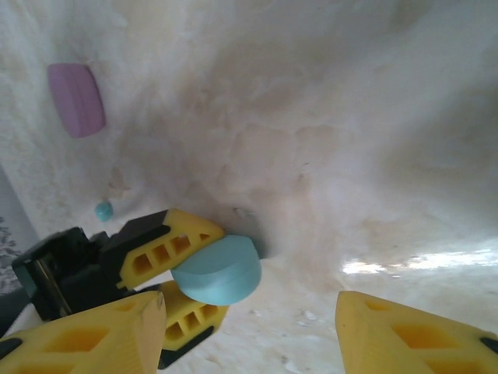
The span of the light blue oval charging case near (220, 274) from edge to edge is 5 centimetres.
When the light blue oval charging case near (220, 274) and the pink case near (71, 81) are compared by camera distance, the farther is the pink case.
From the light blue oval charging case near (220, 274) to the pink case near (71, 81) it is 19 centimetres.
